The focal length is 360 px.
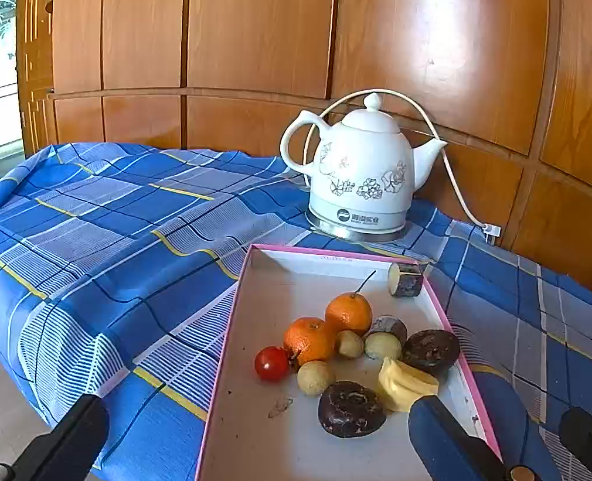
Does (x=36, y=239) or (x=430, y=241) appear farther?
(x=430, y=241)

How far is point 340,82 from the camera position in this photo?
2.055 ft

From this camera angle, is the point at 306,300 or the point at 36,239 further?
the point at 36,239

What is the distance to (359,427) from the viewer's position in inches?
7.78

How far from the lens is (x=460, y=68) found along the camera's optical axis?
50.8cm

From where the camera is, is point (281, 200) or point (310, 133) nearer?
point (281, 200)

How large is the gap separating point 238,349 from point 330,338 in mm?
74

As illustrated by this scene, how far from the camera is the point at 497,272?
18.01 inches

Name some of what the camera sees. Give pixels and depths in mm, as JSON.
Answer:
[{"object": "red tomato", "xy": [271, 363], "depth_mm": 242}, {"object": "yellow ridged fruit", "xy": [405, 382], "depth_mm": 225}, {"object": "white flowered kettle", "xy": [363, 174], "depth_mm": 449}]

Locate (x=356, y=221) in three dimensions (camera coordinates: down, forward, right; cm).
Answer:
(-2.6, 47.8, 8.1)

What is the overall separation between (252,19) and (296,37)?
0.11 metres

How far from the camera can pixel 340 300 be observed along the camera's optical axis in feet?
0.98

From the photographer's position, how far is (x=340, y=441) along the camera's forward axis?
209 mm

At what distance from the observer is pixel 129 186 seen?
1.993 ft

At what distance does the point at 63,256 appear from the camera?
1.239 ft

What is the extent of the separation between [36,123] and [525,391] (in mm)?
2732

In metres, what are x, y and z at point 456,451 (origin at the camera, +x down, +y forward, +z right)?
(0.052, 0.074, 0.043)

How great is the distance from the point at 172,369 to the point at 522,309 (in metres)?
0.41
